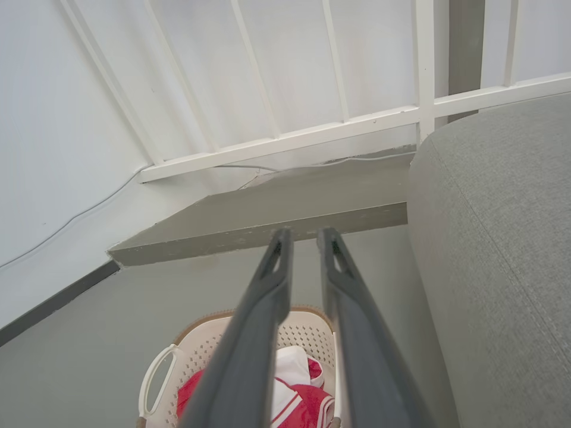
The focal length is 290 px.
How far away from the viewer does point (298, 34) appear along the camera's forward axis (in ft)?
2.827

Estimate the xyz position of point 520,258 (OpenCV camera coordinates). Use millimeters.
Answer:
(193, 36, 228)

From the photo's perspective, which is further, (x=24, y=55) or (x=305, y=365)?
(x=24, y=55)

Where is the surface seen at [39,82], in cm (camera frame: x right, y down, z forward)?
(-60.3, -32.3, 71.2)

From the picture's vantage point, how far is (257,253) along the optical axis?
2.731ft

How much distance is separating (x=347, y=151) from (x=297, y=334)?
0.686m

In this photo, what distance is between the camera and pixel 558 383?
16.6 cm

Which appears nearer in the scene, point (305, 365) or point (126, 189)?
point (305, 365)

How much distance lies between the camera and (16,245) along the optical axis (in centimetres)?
79.3

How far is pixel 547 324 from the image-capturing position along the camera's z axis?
0.187 meters

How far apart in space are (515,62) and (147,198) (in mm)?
1072

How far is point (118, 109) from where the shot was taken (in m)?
0.832

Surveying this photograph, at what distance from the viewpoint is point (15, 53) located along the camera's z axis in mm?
670

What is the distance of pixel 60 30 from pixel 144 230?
58.7cm

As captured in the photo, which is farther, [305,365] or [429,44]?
[429,44]

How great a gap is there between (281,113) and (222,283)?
1.954 ft

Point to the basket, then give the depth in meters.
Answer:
(201,345), 0.518 meters

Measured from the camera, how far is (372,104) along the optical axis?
95.0cm
